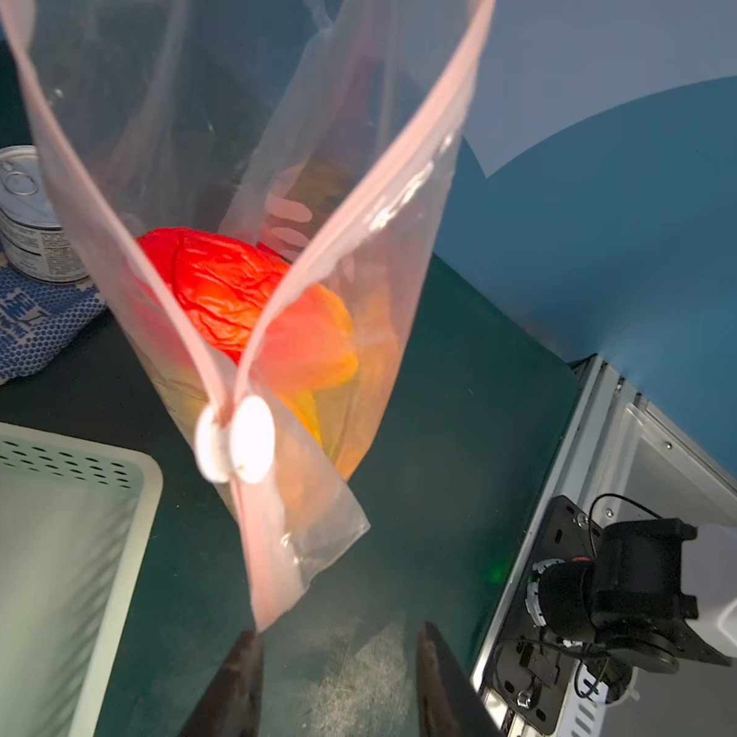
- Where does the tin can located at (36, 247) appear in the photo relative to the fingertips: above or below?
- above
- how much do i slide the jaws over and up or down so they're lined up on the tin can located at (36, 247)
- 9 inches to the left, 2 inches up
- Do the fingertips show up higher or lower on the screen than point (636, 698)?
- higher
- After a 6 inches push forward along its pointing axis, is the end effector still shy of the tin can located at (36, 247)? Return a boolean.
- true
